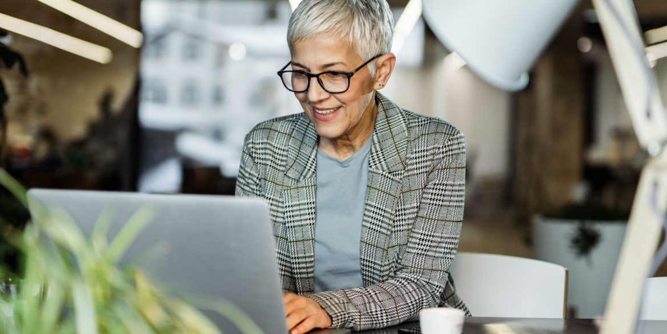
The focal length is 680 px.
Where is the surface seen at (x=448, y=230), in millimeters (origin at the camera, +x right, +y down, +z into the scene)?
(260, 143, 1533)

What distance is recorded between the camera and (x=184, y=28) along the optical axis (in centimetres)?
535

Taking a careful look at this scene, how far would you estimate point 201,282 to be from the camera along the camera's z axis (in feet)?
2.90

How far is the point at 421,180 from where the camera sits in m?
1.63

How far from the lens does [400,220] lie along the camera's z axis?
1.61 m

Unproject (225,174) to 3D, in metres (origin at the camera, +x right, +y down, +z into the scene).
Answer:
(-0.86, 0.06, 5.41)

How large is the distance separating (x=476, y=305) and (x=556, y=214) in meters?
2.98

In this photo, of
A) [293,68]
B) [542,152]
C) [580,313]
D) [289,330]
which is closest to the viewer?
[289,330]

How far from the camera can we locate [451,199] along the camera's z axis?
5.12ft

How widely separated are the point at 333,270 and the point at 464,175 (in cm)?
39

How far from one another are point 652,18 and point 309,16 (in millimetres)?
9489

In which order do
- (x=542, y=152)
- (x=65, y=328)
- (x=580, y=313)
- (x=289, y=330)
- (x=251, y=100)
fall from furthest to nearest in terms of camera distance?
(x=542, y=152)
(x=251, y=100)
(x=580, y=313)
(x=289, y=330)
(x=65, y=328)

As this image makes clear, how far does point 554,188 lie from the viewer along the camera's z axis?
1075 centimetres

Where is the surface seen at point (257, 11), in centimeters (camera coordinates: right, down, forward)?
(-61, -126, 551)

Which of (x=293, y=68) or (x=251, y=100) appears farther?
(x=251, y=100)

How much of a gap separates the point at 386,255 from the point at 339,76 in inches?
17.0

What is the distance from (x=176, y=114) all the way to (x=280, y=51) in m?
0.97

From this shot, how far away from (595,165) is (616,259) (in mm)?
9016

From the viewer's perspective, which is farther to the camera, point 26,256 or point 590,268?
point 590,268

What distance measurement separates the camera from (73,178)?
512 cm

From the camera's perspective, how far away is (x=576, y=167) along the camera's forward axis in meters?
10.8

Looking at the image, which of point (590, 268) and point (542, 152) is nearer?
point (590, 268)

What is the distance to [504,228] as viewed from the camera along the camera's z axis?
398 inches
